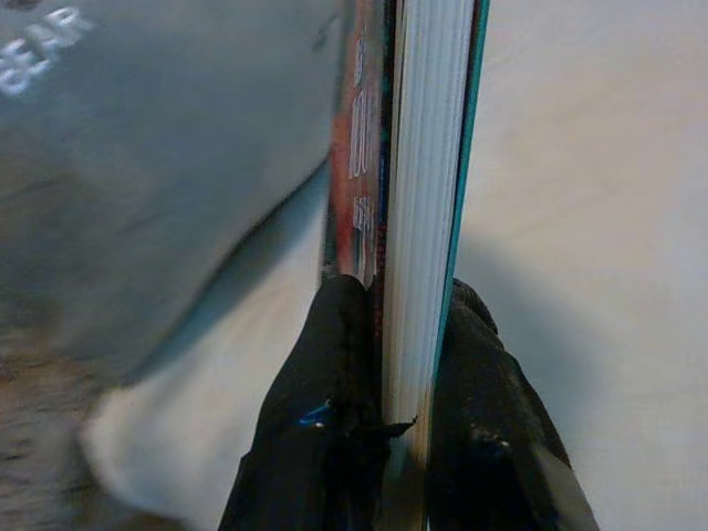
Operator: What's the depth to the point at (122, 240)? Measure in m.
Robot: 0.290 metres.
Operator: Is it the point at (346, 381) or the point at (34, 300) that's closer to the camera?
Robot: The point at (346, 381).
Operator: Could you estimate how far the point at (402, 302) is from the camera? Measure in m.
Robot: 0.063 metres.
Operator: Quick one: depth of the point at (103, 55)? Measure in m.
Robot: 0.269 metres.
